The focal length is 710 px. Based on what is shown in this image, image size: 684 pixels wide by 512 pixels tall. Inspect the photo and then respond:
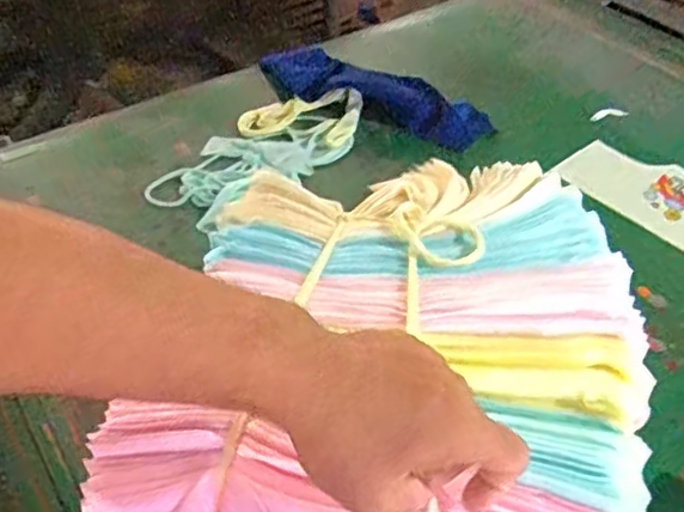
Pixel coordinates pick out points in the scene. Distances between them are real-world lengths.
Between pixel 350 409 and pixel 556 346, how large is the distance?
0.205 metres

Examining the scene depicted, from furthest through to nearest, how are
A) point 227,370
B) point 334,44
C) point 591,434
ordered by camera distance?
point 334,44 → point 591,434 → point 227,370

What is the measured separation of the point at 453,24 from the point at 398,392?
94.6cm

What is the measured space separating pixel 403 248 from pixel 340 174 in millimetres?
374

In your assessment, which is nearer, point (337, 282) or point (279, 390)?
point (279, 390)

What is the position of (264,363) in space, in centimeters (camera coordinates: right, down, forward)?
(-3.7, 5.1, 33.6)

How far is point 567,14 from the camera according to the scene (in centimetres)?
122.1

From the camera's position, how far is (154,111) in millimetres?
1043

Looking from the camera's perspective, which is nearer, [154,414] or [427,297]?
[154,414]

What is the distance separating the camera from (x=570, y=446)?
1.447 ft

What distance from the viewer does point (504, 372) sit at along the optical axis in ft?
1.587

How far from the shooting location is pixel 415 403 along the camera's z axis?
35.7 centimetres

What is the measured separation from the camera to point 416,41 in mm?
1168

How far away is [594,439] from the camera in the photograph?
17.57 inches

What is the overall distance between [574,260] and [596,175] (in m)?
0.398

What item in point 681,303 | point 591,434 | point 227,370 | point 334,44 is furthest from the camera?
point 334,44

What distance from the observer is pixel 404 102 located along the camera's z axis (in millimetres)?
1003

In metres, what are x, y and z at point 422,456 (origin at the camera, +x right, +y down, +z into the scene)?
(0.041, 0.103, 0.364)

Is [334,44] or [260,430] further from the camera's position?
[334,44]

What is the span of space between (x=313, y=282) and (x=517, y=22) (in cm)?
81.0

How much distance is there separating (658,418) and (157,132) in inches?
29.29

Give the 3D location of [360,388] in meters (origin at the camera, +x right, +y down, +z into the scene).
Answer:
(0.009, 0.066, 0.352)

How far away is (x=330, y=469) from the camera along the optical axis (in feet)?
1.196
